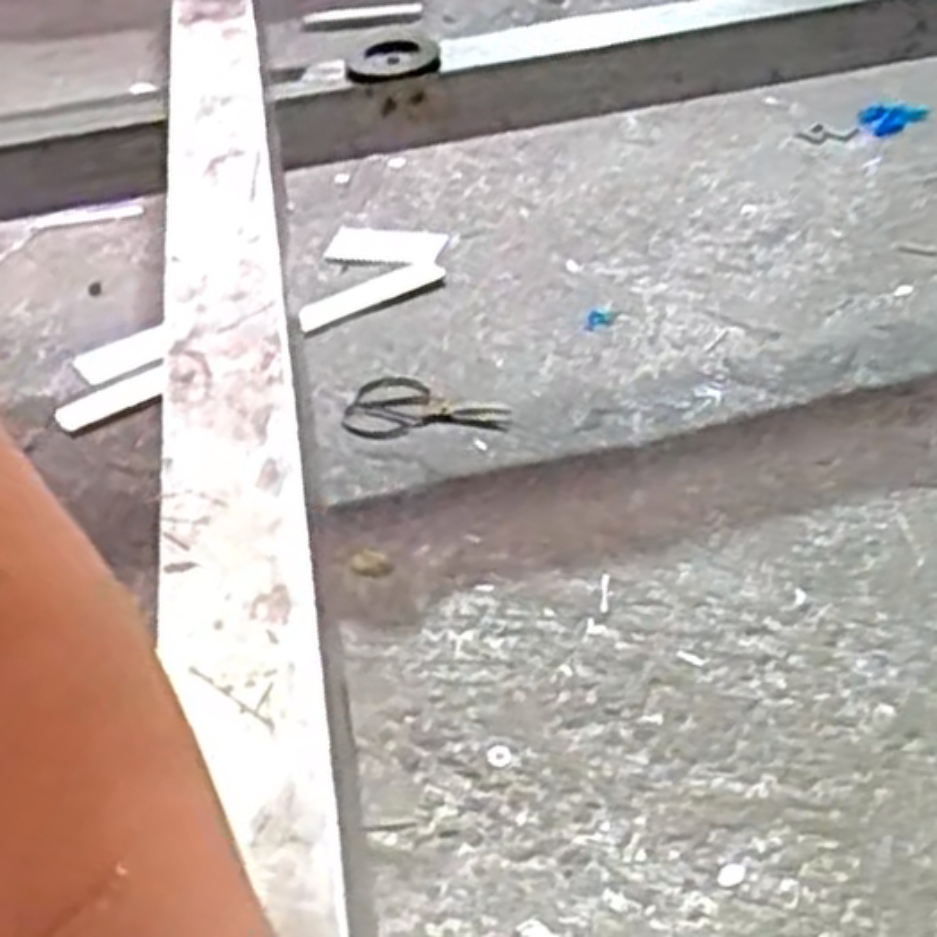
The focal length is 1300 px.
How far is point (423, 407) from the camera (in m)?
1.45
